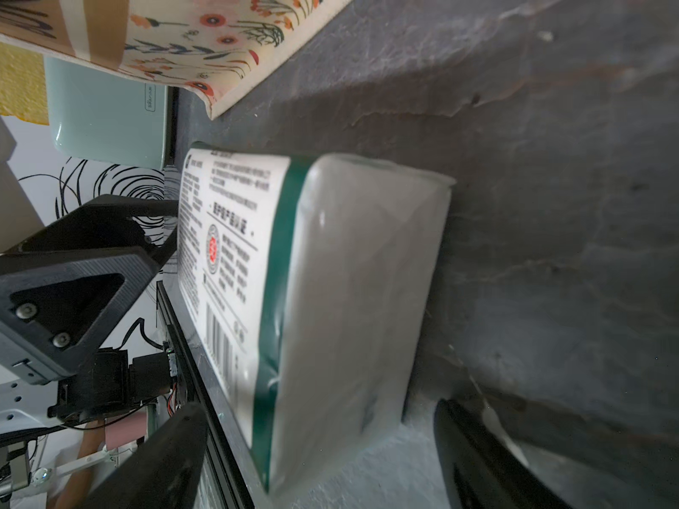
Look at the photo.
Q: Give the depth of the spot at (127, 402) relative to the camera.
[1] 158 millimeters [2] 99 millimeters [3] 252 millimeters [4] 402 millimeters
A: [4] 402 millimeters
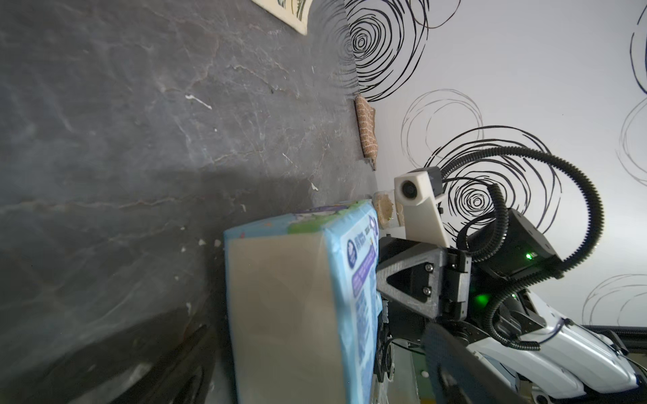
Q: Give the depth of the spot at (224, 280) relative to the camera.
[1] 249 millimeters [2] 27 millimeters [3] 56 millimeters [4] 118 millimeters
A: [4] 118 millimeters
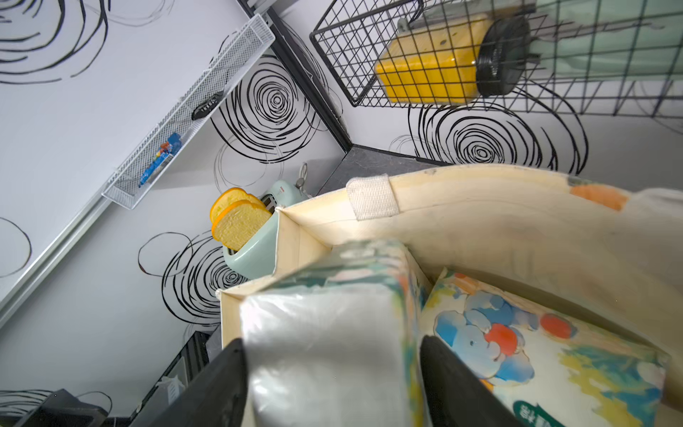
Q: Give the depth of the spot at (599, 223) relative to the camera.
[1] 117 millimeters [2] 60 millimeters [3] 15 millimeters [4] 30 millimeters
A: [1] 117 millimeters
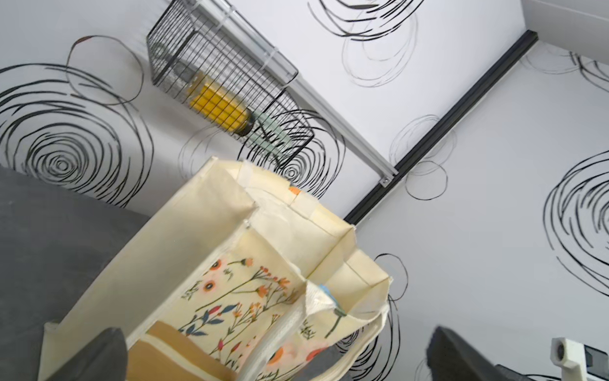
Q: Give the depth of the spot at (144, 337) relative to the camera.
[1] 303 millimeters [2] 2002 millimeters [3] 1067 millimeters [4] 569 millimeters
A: [1] 303 millimeters
